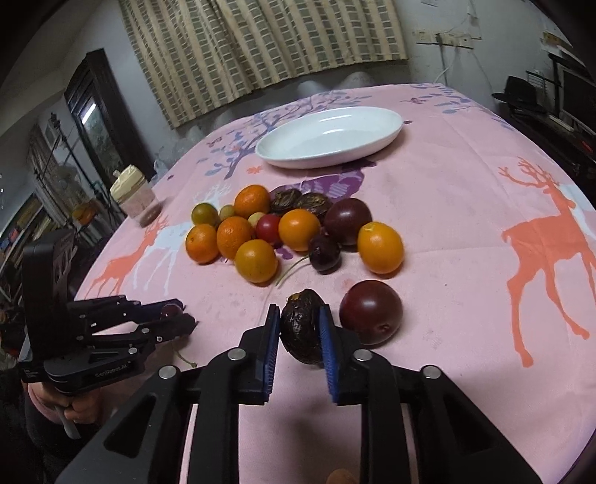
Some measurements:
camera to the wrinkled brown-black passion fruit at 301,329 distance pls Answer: 115 mm
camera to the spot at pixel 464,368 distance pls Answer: 97 mm
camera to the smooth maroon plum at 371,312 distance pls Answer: 117 mm
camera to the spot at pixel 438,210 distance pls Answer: 188 mm
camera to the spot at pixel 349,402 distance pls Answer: 64 mm
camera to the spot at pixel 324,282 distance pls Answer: 180 mm
